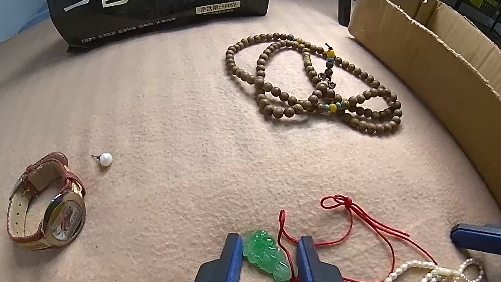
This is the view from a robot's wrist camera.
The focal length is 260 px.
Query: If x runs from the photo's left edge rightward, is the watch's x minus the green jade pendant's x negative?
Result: yes
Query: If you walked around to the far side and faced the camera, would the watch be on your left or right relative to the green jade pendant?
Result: right
